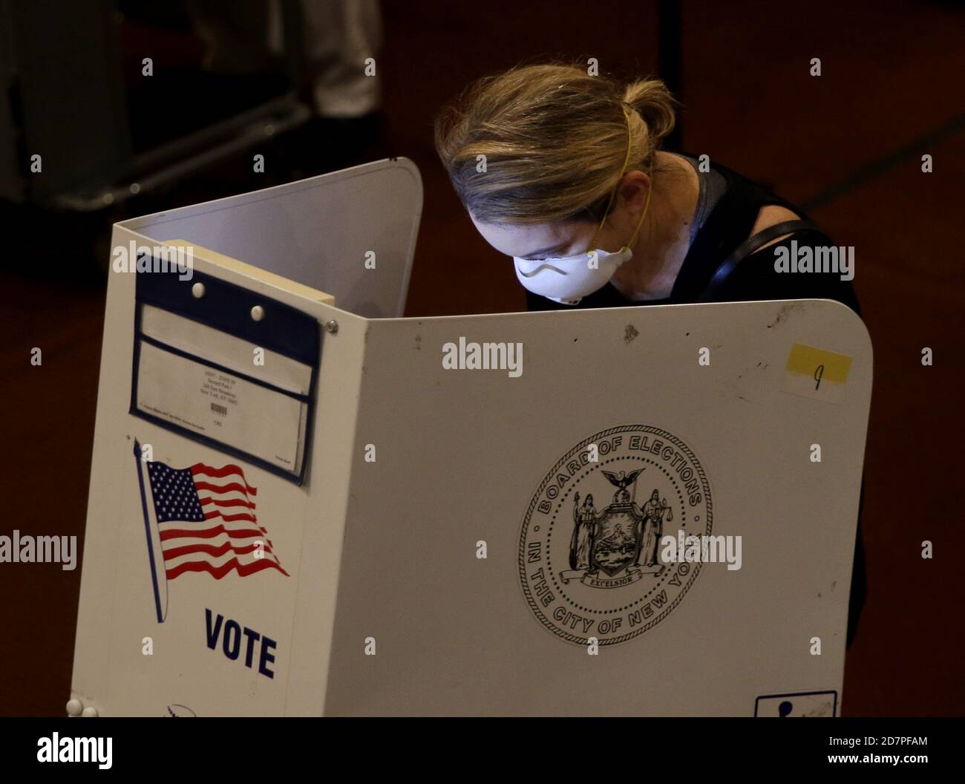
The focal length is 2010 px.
measured depth of the white n95 mask: 2.15m
the woman at voting booth depth value: 2.12m
camera-to-black sleeveless top near (x=746, y=286) distance: 2.07m
